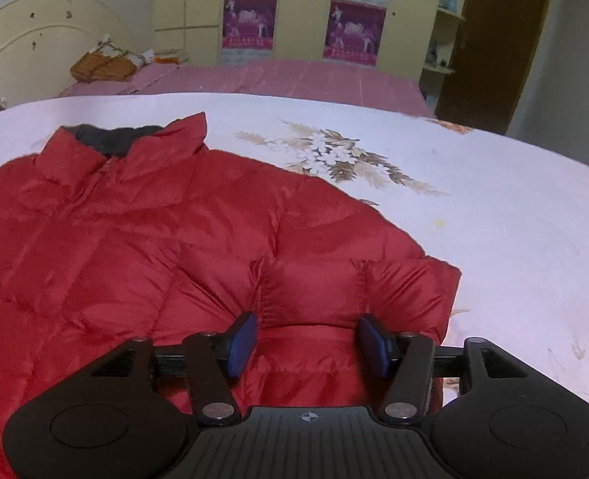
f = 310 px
**Estimate the camera's range to pixel 349,329. Tell me briefly.**
Pixel 349,329 appears at a camera distance of 15.7 cm.

**So which is further, pixel 521,246 or pixel 452,68? Tell me briefly.**
Of the two, pixel 521,246 and pixel 452,68, the farther is pixel 452,68.

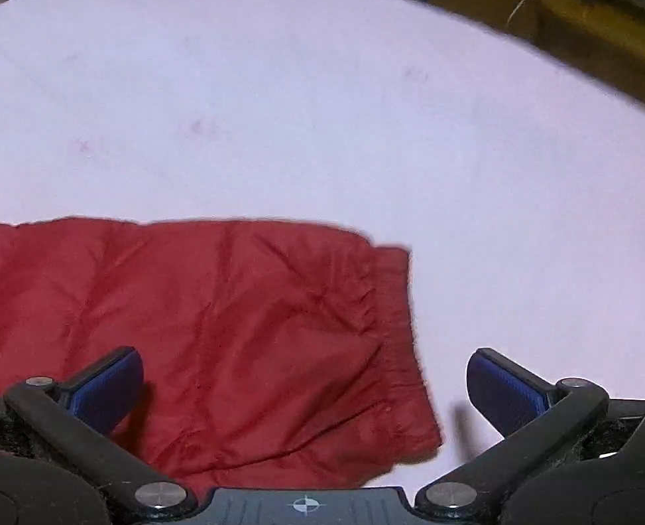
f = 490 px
**Estimate the camera's range to pixel 339,385. Tell me briefly.**
Pixel 339,385 appears at a camera distance of 15.9 cm.

**So which is further, pixel 558,428 or pixel 91,197? Tell me briefly.**
Of the two, pixel 558,428 and pixel 91,197, the farther is pixel 91,197.

